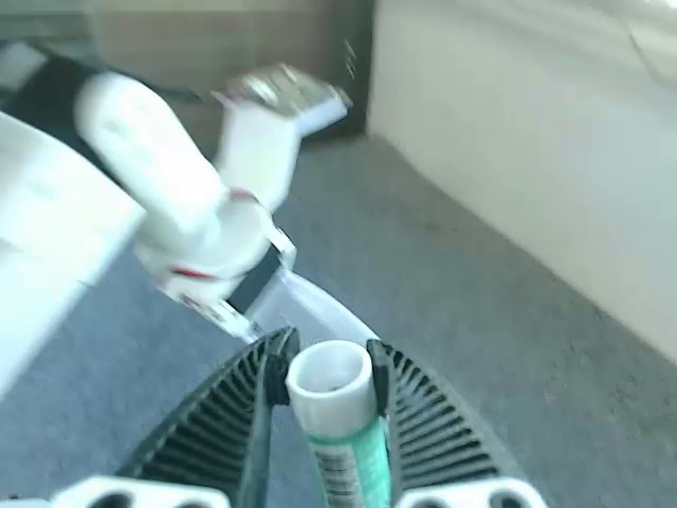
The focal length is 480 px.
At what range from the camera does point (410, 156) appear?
2.468ft

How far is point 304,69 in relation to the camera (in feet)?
2.422

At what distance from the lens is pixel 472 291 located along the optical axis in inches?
21.36

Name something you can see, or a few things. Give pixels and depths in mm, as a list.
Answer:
- pouch (312, 306): 239 mm
- pale wall (551, 137): 531 mm
- glue stick (336, 413): 107 mm

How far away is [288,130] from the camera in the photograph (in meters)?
0.210

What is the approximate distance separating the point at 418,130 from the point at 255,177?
21.33 inches

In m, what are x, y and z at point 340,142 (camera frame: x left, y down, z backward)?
(0.017, -0.187, -0.794)

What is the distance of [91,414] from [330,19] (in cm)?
60.4

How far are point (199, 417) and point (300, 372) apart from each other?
2.9 centimetres

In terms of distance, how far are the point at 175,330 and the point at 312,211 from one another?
24.7cm

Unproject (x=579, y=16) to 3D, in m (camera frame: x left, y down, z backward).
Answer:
(-0.207, -0.215, -0.432)

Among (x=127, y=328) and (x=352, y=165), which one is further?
(x=352, y=165)

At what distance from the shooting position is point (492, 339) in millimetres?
491

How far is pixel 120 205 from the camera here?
0.149m

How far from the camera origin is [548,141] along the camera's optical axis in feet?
1.756

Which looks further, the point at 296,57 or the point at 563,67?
the point at 296,57

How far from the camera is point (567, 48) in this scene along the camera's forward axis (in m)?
0.480

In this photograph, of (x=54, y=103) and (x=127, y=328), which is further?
(x=127, y=328)
